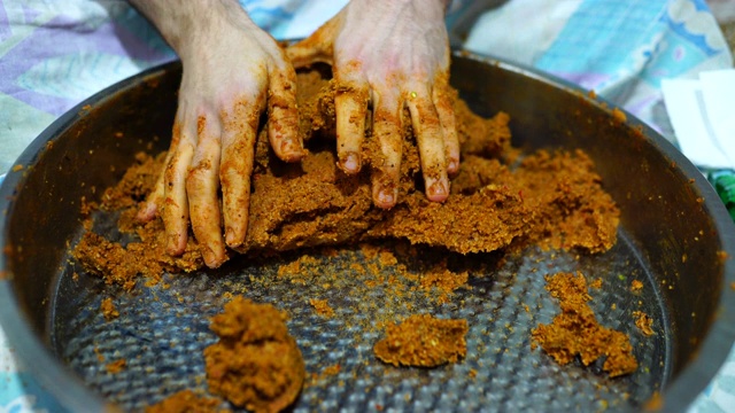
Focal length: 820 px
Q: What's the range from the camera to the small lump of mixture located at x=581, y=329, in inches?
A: 17.1 inches.
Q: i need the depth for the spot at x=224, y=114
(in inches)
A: 17.8 inches.
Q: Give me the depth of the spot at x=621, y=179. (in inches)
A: 20.5 inches.
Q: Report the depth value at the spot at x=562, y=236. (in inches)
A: 19.9 inches.
